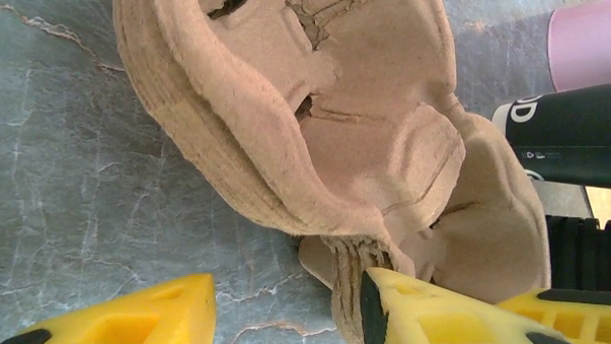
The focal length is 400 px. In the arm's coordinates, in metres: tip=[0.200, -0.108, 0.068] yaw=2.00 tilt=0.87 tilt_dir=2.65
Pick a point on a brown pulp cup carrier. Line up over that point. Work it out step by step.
Brown pulp cup carrier: pixel (373, 172)
Going straight down, the gripper lands at: (166, 247)
Gap right in the image ≈ 0.031 m
Gap up in the image ≈ 0.027 m
Image right, in the arm's axes = (cos(yaw), sin(yaw)) = (cos(2.00), sin(2.00)) = (-0.416, 0.909)
Image up, in the arm's axes = (-sin(yaw), cos(yaw)) = (-0.909, -0.416)
Move = gap right · image right + gap up · image up = 0.031 · (-0.416, 0.909) + 0.027 · (-0.909, -0.416) = (-0.037, 0.017) m
New position = tip + move = (0.200, -0.108) + (-0.037, 0.017) = (0.163, -0.091) m
Distance to move = √((-0.037)² + 0.017²) = 0.041 m
Lined up to begin with (within 0.02 m)? 0.041 ≥ 0.02, so no
